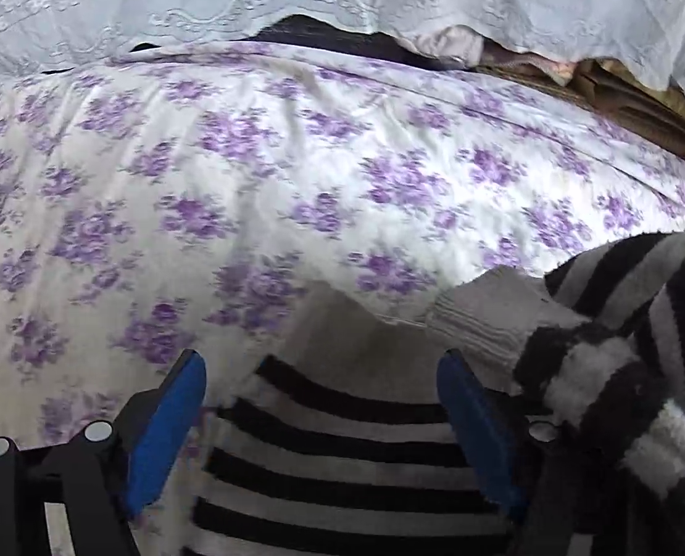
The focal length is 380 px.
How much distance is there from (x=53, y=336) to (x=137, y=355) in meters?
0.070

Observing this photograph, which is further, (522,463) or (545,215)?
(545,215)

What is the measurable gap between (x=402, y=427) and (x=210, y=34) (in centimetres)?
51.6

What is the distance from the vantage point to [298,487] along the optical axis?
0.572 ft

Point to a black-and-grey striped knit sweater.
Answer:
(345, 508)

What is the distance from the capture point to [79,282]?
227 mm

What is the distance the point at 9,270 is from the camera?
0.224 meters

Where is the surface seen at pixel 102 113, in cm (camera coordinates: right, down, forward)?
(-25.5, -17.4, 31.7)

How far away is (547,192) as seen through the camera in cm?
32.6

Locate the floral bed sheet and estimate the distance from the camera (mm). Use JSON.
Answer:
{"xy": [215, 200], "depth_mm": 289}

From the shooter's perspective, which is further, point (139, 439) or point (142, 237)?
point (142, 237)

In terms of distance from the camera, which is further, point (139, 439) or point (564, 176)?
point (564, 176)

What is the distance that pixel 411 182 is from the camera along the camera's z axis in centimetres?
32.9

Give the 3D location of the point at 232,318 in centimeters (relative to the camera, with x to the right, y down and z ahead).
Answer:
(-7.2, 2.7, 24.2)

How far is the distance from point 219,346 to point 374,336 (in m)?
0.098

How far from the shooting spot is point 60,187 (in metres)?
0.273

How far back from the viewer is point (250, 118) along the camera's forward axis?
330 millimetres

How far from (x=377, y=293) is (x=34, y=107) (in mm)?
480

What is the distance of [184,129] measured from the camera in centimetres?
31.3
